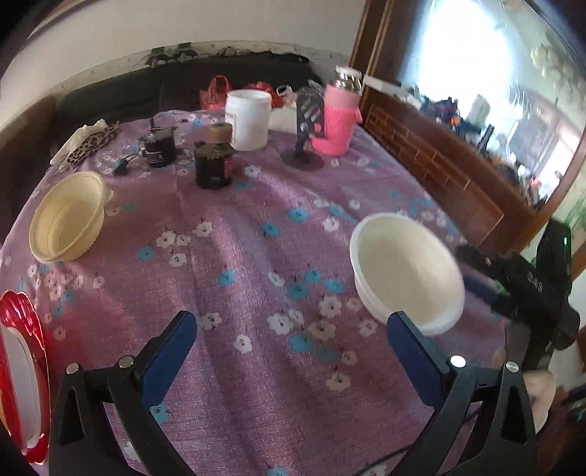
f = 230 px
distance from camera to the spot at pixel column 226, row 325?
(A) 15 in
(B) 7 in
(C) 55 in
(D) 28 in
B

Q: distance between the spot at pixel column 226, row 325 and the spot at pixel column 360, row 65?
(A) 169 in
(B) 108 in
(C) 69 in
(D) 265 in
C

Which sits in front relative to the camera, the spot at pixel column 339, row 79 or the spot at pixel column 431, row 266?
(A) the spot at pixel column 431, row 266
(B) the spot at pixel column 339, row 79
A

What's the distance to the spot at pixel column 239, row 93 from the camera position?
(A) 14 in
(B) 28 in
A

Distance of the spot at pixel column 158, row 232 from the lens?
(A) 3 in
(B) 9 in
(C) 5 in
B

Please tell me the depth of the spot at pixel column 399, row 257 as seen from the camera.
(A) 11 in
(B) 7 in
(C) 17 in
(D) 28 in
A

